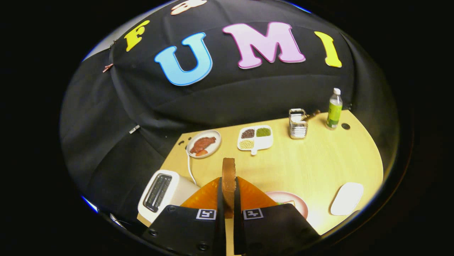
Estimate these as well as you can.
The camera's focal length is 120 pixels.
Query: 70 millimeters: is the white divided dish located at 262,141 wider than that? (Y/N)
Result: Y.
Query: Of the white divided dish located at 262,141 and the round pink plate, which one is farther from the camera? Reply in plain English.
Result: The white divided dish is the more distant one.
